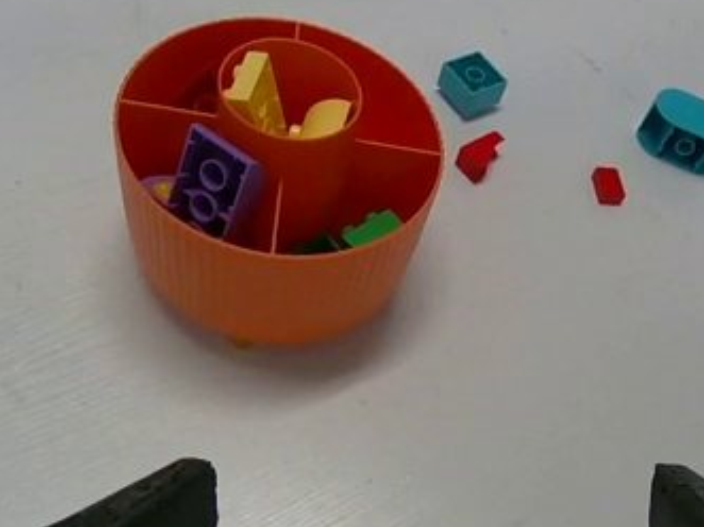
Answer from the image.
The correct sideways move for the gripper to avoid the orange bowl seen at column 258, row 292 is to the right.
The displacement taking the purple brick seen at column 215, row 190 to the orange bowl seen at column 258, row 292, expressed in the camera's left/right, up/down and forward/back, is 2 cm right, 4 cm down and 1 cm forward.
